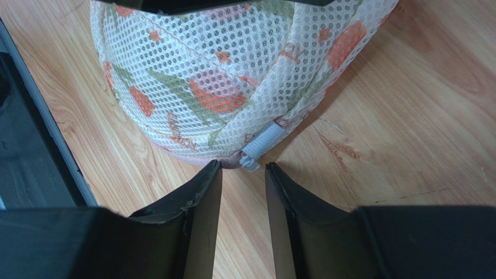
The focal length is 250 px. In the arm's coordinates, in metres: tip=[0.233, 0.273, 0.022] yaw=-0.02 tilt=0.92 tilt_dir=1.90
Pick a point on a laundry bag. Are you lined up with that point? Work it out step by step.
Laundry bag: pixel (221, 73)
Spot straight below the gripper: (243, 167)
Error right in the image ≈ 0.011 m (measured parallel to the ground, though from here the point appears left of the landing spot)
Error up in the image ≈ 0.046 m
Image right, in the arm's axes = (cos(yaw), sin(yaw)) = (cos(-0.02), sin(-0.02)) = (1.000, -0.020)
Image up, in the arm's axes = (-sin(yaw), cos(yaw)) = (0.020, 1.000)
Move = error right × image right + error up × image up = 0.011 × (1.000, -0.020) + 0.046 × (0.020, 1.000) = (0.012, 0.046) m
Goal = tip + move = (0.233, 0.273) + (0.012, 0.046) = (0.245, 0.319) m
Distance to move = √(0.012² + 0.046²) = 0.048 m
Lined up (within 0.02 m)? 0.048 ≥ 0.02, so no
